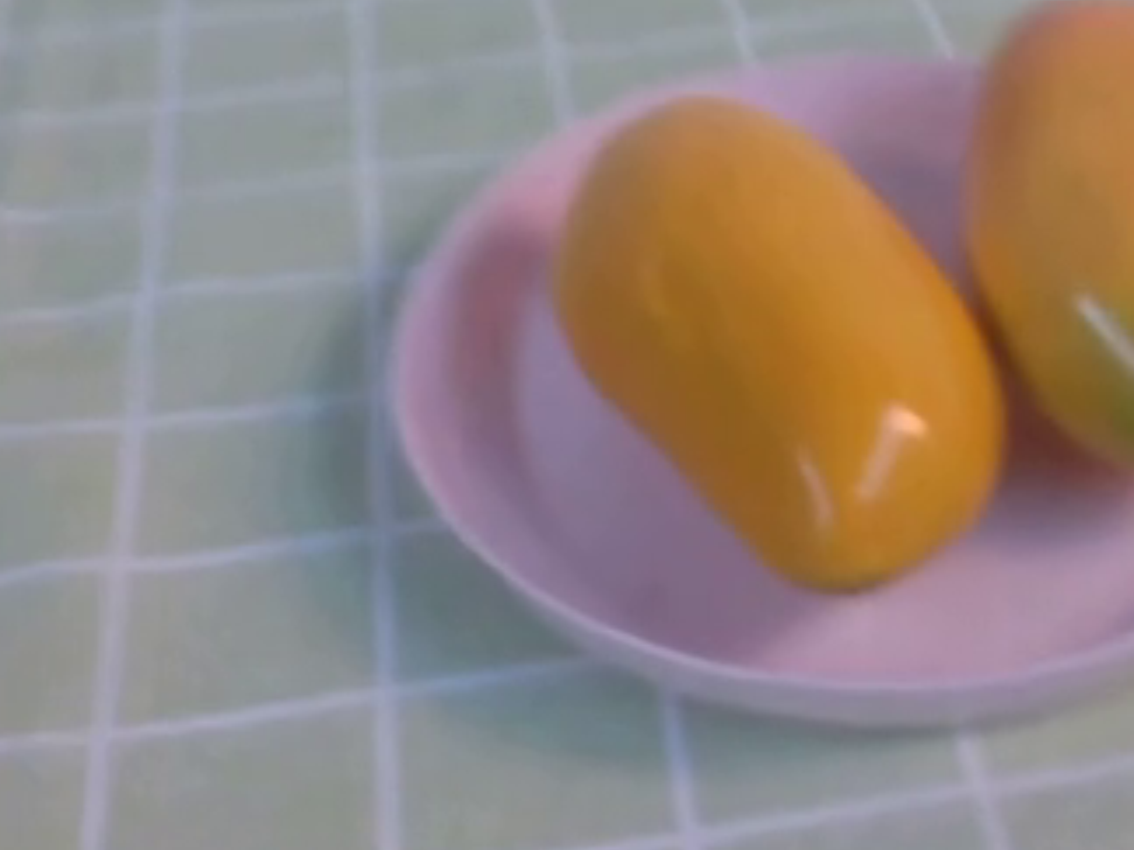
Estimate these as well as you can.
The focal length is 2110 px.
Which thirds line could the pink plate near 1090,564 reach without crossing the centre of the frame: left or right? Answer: right
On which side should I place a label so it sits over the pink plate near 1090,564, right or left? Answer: right
